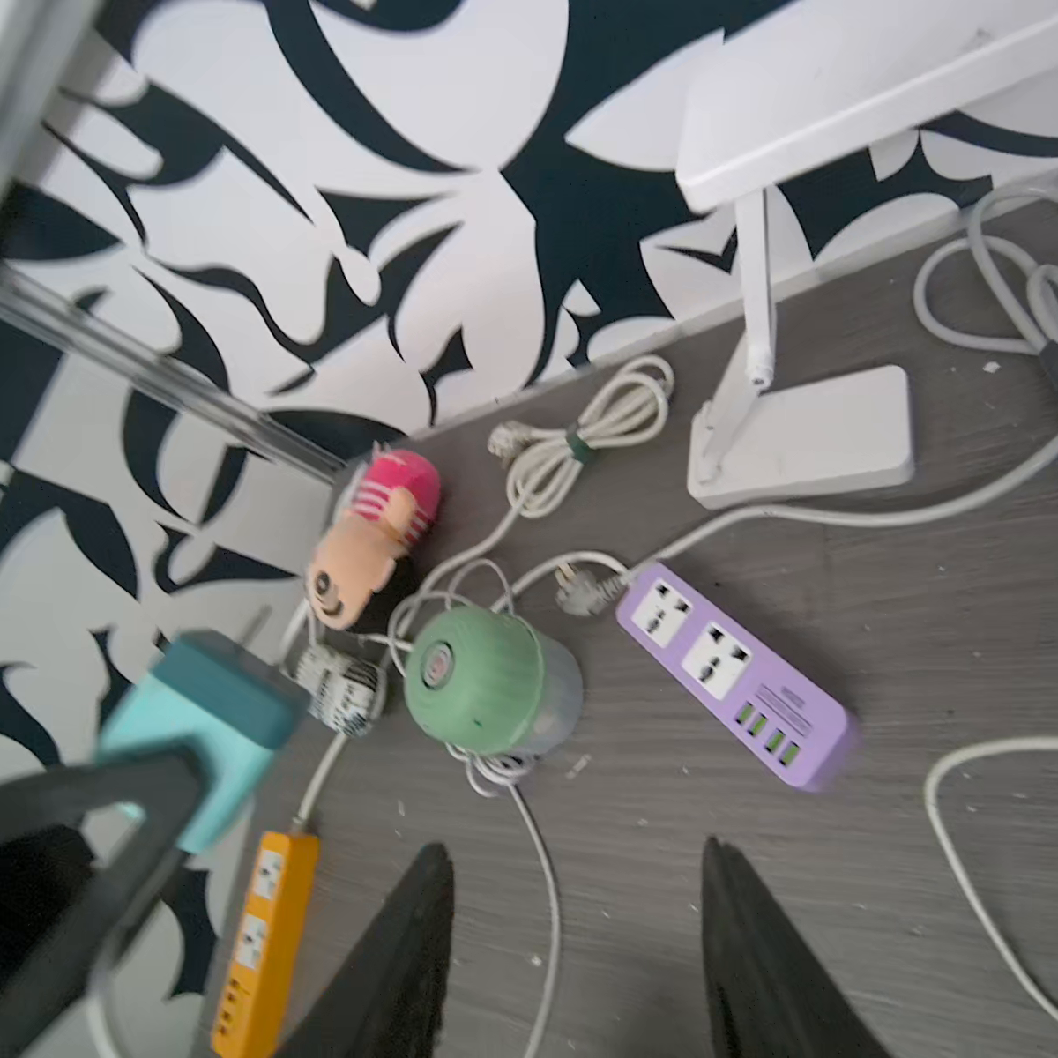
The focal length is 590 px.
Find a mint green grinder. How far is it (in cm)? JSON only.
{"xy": [490, 677], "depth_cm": 36.2}
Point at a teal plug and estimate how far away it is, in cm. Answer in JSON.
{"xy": [214, 699], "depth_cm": 15.9}
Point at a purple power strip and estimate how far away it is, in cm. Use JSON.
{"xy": [796, 729], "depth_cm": 31.8}
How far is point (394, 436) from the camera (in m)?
0.776
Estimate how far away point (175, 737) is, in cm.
15.7
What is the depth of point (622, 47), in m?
0.365
